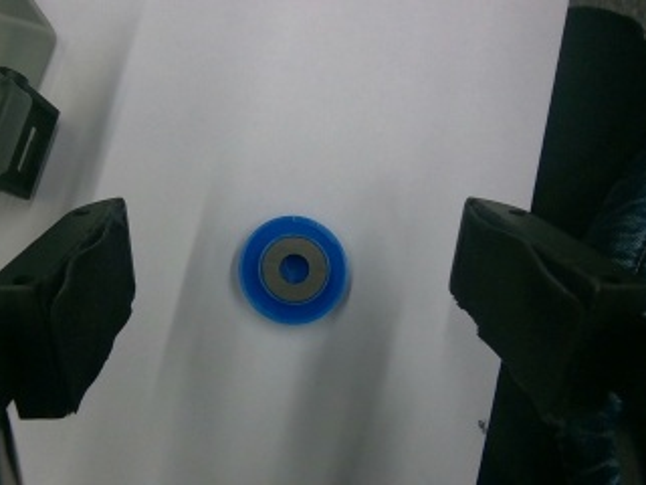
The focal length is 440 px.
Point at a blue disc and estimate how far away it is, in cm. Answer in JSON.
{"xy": [291, 267], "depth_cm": 12.0}
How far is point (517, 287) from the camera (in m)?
0.077
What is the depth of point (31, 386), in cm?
6.8
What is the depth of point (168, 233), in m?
0.126
